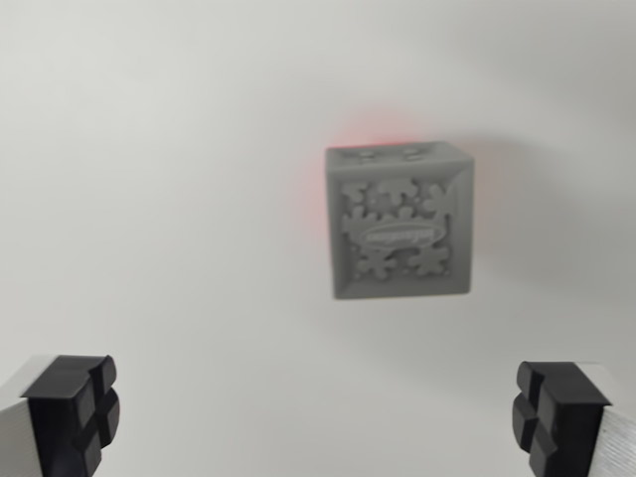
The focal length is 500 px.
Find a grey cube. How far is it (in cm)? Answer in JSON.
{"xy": [400, 199], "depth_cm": 19.1}
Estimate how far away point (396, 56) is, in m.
0.276
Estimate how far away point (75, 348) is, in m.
0.328
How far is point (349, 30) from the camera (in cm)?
27.2
